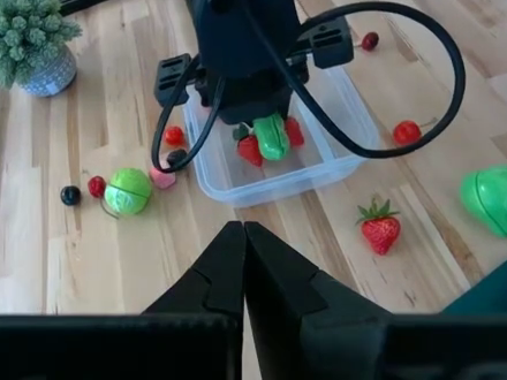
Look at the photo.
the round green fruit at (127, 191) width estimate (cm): 5.0
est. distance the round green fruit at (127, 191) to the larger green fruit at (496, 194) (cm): 34.0
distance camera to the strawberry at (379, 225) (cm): 32.8
